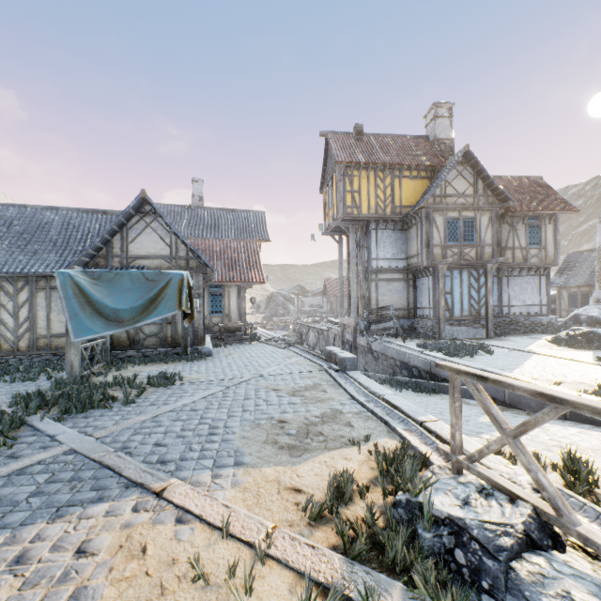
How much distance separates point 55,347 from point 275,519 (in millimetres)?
12085

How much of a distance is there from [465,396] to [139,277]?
32.7 feet

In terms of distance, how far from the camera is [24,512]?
3.13m

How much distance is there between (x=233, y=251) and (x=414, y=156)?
12.5 m

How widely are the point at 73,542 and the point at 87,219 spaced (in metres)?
13.8

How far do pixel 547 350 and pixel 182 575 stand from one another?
14.4 meters

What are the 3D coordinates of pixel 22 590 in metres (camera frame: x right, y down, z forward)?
(-2.10, 2.19, 2.27)

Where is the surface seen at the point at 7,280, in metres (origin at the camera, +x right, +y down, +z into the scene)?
(-10.49, -0.72, 10.77)

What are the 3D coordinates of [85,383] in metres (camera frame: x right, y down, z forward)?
(-5.75, 2.23, 8.05)

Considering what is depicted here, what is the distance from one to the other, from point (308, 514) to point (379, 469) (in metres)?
1.11

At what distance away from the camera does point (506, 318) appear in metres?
17.8

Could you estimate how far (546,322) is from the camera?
58.7 feet

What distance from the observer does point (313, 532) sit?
2.77 metres

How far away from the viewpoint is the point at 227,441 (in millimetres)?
4641

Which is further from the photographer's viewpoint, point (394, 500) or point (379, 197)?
point (379, 197)

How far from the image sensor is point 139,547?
264 centimetres

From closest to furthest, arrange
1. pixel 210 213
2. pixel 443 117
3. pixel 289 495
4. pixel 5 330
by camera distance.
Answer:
pixel 289 495 → pixel 5 330 → pixel 443 117 → pixel 210 213

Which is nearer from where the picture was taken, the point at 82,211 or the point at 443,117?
the point at 82,211

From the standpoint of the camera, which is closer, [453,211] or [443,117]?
[453,211]

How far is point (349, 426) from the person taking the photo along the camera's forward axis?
5105mm

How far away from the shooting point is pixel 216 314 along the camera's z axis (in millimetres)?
17469

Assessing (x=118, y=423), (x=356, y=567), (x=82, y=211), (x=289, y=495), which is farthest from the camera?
(x=82, y=211)

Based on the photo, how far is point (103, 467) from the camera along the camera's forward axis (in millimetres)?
3982
